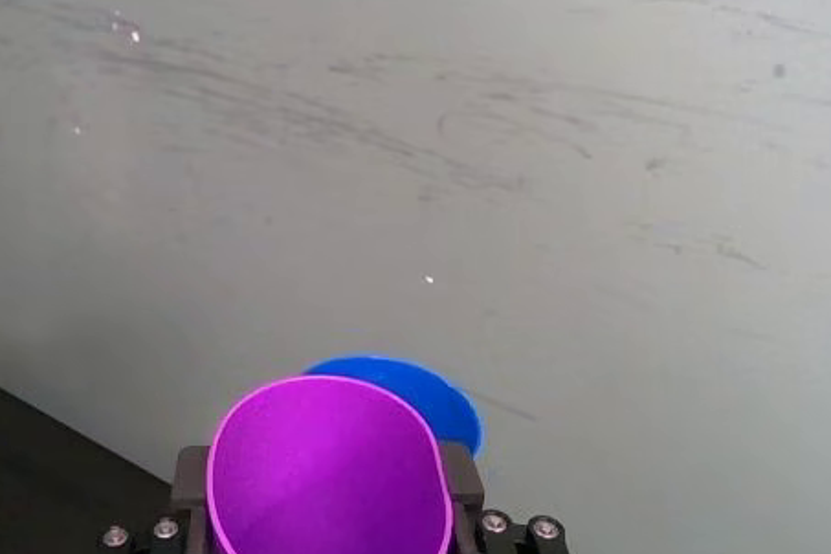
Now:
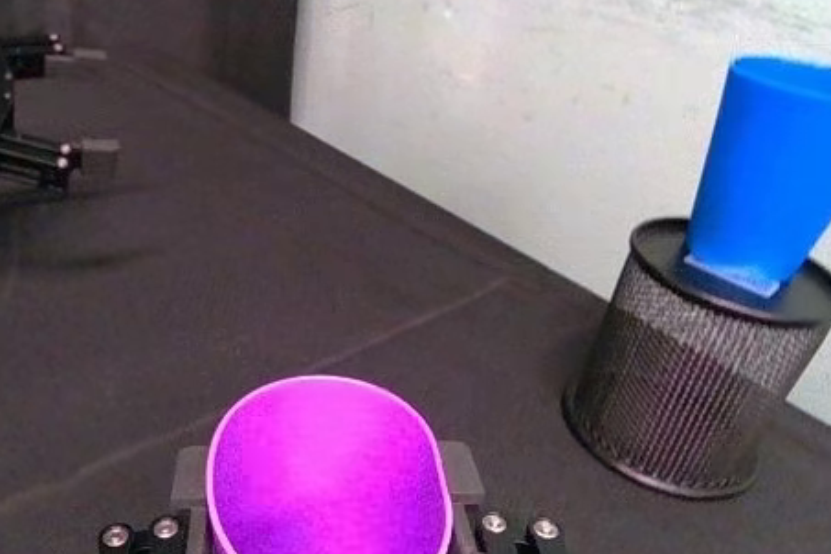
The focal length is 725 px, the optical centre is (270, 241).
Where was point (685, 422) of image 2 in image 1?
out of view
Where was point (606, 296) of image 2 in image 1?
hidden
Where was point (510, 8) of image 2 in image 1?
[138, 125]
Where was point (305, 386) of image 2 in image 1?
moved
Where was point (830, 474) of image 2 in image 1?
out of view
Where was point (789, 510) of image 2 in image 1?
out of view
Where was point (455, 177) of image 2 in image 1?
[122, 300]
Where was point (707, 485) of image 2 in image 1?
out of view
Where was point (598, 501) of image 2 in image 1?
out of view
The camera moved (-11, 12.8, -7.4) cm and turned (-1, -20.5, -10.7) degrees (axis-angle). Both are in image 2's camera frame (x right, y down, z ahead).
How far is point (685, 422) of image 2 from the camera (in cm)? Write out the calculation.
In image 1: out of view, so can't triangulate
Depth: about 30.4 cm
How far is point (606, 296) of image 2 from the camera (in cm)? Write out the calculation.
In image 1: hidden, so can't triangulate
Depth: about 75.8 cm
